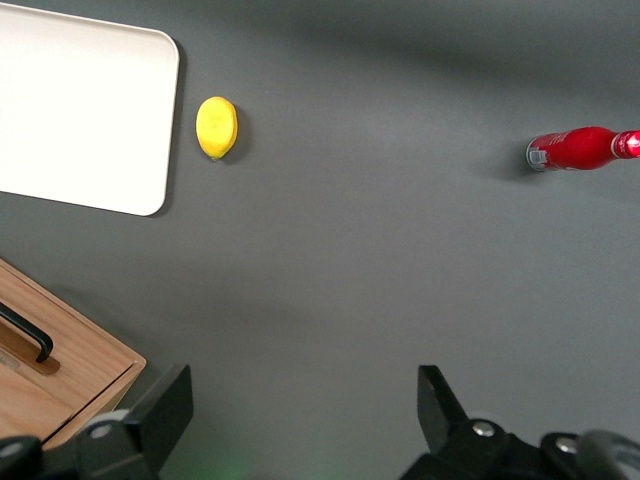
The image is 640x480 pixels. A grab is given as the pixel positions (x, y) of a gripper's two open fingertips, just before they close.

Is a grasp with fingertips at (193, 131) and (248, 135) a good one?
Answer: Yes

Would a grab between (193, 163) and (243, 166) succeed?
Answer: No

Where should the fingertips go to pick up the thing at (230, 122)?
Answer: [[191, 120], [249, 134]]

